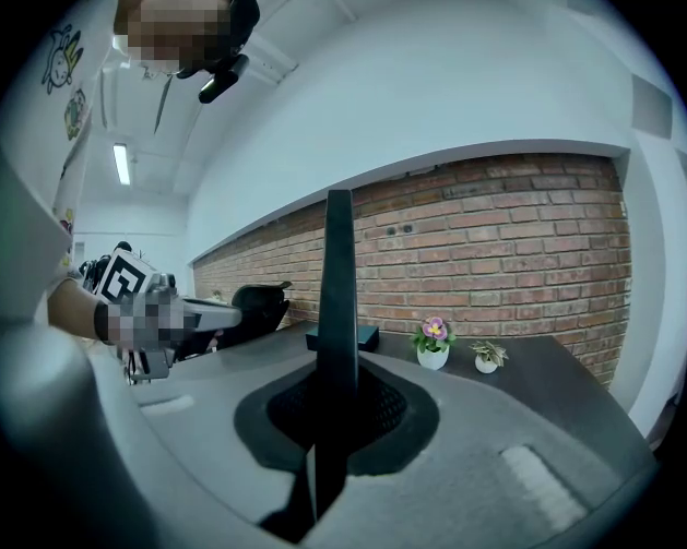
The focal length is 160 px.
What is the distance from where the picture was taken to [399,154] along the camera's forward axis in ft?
1.607

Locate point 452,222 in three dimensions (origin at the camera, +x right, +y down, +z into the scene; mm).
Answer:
(408, -194, 536)

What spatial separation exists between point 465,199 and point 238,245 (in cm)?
178.0

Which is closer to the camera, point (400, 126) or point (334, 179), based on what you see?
point (400, 126)

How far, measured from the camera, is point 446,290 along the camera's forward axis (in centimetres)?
56.8

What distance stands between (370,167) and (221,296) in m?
2.278

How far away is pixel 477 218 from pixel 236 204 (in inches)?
63.37

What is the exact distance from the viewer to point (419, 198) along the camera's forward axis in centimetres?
59.1

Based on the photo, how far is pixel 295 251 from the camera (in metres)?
0.993

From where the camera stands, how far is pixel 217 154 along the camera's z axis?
61.91 inches

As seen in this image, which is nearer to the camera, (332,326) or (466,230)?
(332,326)

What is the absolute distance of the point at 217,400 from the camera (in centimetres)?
29.2

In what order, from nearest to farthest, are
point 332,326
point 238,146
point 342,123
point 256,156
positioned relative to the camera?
point 332,326
point 342,123
point 256,156
point 238,146

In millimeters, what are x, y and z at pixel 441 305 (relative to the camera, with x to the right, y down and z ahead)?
(379, 119, 579)

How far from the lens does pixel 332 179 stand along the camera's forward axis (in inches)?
25.52

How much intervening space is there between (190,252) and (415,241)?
3.836 m

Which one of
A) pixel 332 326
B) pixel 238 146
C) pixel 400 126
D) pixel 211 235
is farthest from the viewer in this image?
pixel 211 235

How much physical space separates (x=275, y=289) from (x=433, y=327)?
0.658 meters

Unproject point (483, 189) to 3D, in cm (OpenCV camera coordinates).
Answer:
(51.5, -30.9, 45.8)

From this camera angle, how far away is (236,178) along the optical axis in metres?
1.190

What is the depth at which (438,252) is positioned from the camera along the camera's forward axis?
0.575 metres

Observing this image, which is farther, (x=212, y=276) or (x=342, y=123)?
(x=212, y=276)

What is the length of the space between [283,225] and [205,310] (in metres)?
0.970
